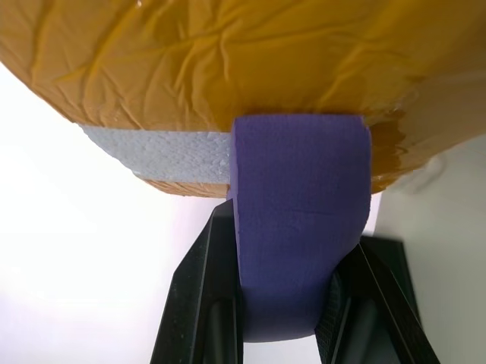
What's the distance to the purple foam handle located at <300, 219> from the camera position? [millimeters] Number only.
58
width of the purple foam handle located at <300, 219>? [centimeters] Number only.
2.7
